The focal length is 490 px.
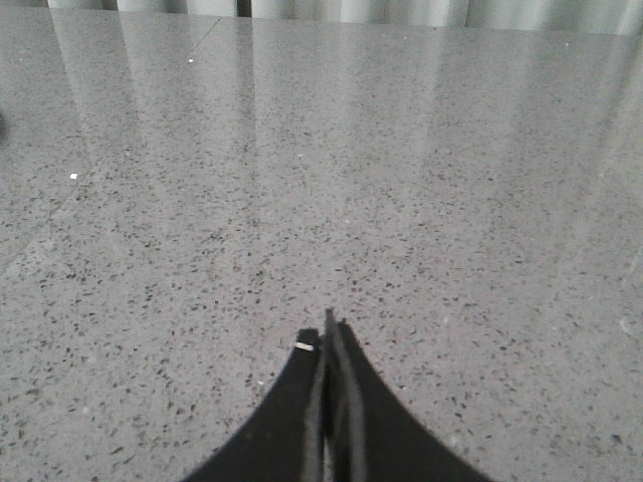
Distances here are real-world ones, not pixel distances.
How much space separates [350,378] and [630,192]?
0.277 meters

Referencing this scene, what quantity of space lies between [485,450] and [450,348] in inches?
1.60

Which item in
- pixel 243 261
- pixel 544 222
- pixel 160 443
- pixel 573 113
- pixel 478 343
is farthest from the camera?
pixel 573 113

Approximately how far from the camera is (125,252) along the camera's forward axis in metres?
0.226

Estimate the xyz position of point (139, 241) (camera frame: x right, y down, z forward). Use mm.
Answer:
(-84, 6, 234)

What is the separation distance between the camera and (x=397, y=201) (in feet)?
0.902

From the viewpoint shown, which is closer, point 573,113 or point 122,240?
point 122,240

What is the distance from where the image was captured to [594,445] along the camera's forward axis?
0.156m

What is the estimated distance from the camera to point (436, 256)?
23.4 centimetres

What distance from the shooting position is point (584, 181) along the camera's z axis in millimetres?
304

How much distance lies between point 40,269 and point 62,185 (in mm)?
75

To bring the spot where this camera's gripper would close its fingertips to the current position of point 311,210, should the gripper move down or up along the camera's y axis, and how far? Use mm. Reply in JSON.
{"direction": "up", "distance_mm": 42}

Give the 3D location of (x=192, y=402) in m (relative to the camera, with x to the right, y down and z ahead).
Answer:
(-0.041, 0.057, 0.163)

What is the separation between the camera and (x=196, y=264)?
8.72 inches

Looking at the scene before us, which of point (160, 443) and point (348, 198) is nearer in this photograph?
point (160, 443)

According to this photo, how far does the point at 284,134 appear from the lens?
1.134 ft

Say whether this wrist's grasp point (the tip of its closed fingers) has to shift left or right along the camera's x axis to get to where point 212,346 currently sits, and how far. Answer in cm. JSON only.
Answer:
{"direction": "left", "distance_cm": 4.2}

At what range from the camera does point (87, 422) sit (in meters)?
0.155

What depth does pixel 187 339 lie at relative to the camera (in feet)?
0.605

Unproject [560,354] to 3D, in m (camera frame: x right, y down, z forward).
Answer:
(0.090, 0.047, 0.187)

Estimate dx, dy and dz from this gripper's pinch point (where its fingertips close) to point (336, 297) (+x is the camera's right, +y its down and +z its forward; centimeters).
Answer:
(0.4, -0.3, 9.1)

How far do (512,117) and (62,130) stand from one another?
12.88 inches

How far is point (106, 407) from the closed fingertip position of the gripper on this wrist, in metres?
0.087

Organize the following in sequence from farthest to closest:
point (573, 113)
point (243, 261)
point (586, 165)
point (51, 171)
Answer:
point (573, 113) → point (586, 165) → point (51, 171) → point (243, 261)

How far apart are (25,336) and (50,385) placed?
2.8 cm

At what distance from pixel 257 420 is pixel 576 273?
7.80 inches

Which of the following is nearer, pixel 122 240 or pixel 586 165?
pixel 122 240
